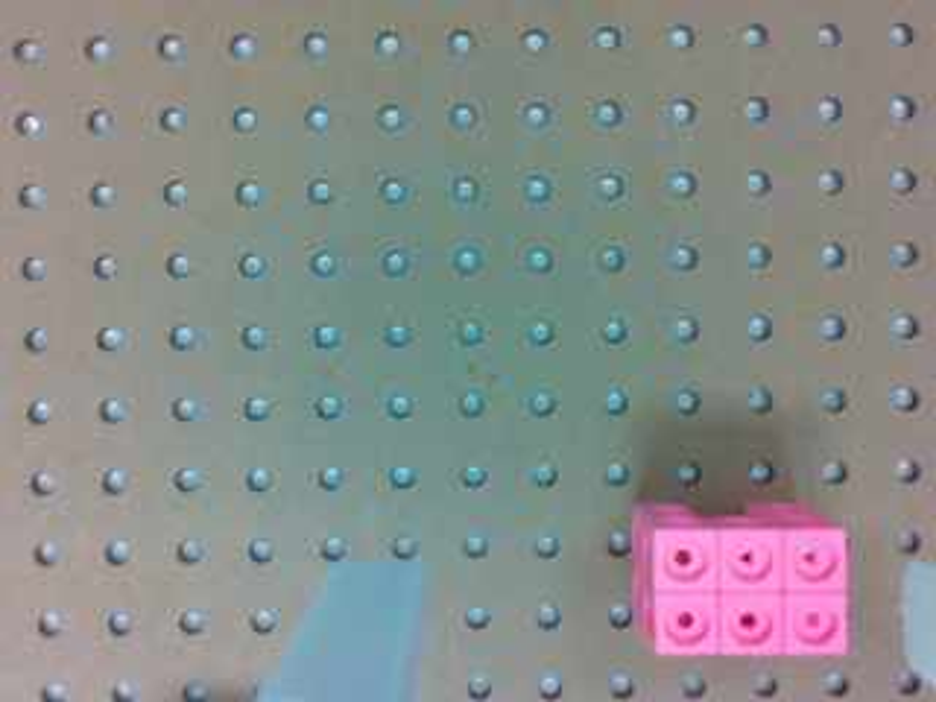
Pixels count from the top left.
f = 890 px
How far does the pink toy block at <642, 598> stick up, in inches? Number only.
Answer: 1.2
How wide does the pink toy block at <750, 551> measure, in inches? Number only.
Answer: 1.0
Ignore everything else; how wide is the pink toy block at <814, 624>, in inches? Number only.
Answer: 1.0
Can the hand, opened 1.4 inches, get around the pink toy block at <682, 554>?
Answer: yes
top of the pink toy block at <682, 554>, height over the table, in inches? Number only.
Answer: 1.9
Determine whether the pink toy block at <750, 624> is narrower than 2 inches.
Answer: yes
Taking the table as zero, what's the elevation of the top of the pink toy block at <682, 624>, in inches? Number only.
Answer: 1.9
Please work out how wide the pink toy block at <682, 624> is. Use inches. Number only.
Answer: 1.0
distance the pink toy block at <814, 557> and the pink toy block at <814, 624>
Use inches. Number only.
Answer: 1.0
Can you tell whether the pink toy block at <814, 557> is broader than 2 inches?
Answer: no
